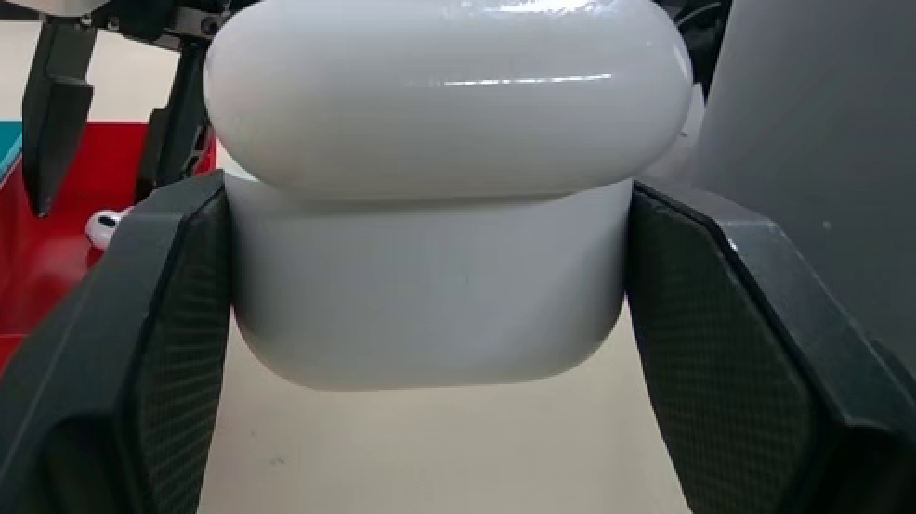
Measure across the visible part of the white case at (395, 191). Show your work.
True size ~ 5.0 cm
Endpoints: (229, 194), (630, 187)
Size in the image = sqrt((630 - 229)**2 + (194 - 187)**2) = 401 px
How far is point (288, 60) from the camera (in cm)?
7.6
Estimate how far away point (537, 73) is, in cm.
7.6
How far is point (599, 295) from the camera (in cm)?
9.1
